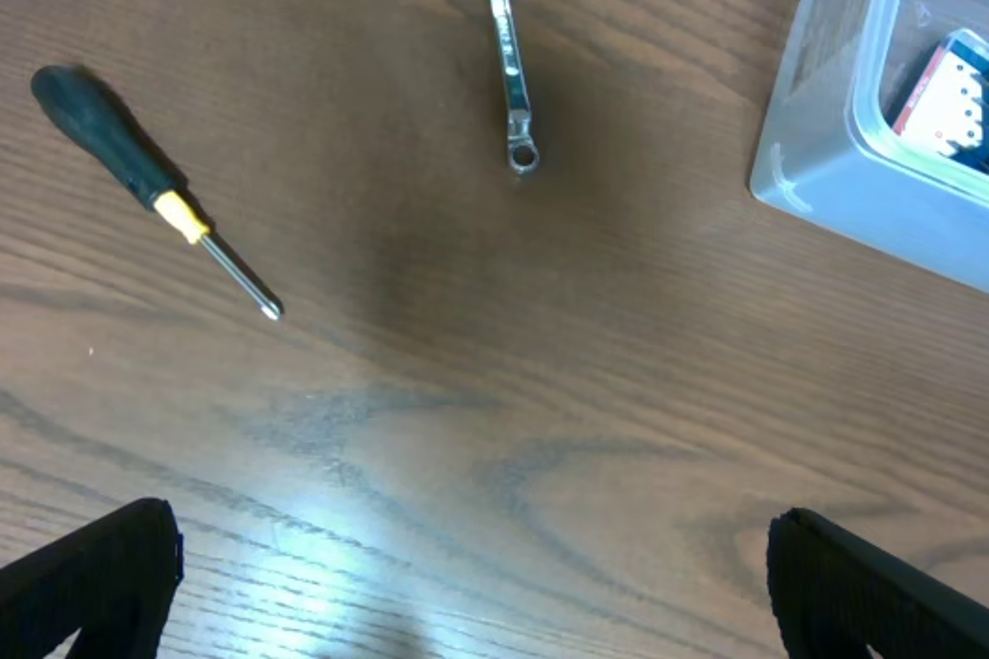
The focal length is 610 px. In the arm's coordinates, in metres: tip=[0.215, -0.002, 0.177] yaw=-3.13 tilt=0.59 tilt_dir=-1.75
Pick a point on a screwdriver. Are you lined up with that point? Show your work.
Screwdriver: pixel (84, 109)
Where the gripper would land: (422, 444)
Gap right in the image ~ -0.151 m
Gap up in the image ~ 0.146 m
Image right, in the arm's axes = (cos(yaw), sin(yaw)) = (cos(-3.13), sin(-3.13)) = (-1.000, -0.012)
Image up, in the arm's axes = (-sin(yaw), cos(yaw)) = (0.012, -1.000)
Move = gap right * image right + gap up * image up = -0.151 * (-1.000, -0.012) + 0.146 * (0.012, -1.000) = (0.153, -0.144) m
Goal = tip + move = (0.215, -0.002) + (0.153, -0.144) = (0.368, -0.146) m
Length of the move = sqrt(0.153**2 + (-0.144)**2) = 0.210 m
Lined up (within 0.02 m)? 0.210 >= 0.02, so no
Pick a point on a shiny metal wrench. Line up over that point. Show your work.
Shiny metal wrench: pixel (523, 152)
Where the gripper would land: (422, 444)
Gap right in the image ~ 0.047 m
Gap up in the image ~ 0.142 m
Image right, in the arm's axes = (cos(yaw), sin(yaw)) = (cos(-3.13), sin(-3.13)) = (-1.000, -0.012)
Image up, in the arm's axes = (-sin(yaw), cos(yaw)) = (0.012, -1.000)
Move = gap right * image right + gap up * image up = 0.047 * (-1.000, -0.012) + 0.142 * (0.012, -1.000) = (-0.045, -0.143) m
Goal = tip + move = (0.215, -0.002) + (-0.045, -0.143) = (0.170, -0.145) m
Length of the move = sqrt((-0.045)**2 + (-0.143)**2) = 0.150 m
Lined up before the move (within 0.02 m)? 0.150 >= 0.02, so no
